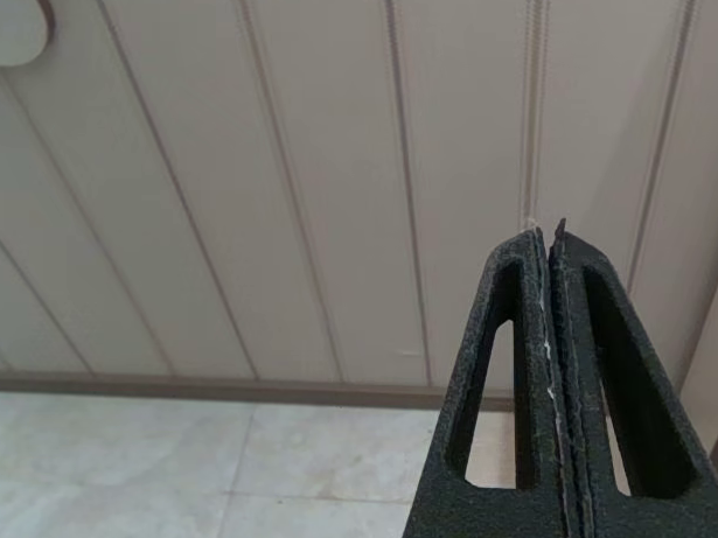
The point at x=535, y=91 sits 0.63 m from the camera.
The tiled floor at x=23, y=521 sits 0.94 m from the camera.
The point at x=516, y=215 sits 0.73 m from the camera.
